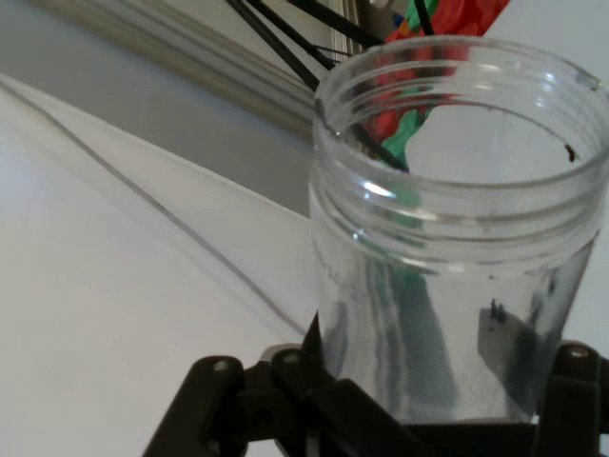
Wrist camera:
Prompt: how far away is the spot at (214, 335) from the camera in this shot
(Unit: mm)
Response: Maybe 673 millimeters.

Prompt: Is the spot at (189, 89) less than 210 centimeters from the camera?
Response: yes

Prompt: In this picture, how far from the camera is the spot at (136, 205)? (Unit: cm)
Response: It's about 74.9 centimeters away.

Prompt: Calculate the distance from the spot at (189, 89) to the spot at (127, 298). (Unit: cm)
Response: 48.2 centimeters

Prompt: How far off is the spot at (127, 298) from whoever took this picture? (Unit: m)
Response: 0.647 meters.

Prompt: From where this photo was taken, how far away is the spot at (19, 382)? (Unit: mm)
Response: I'd estimate 528 millimeters.

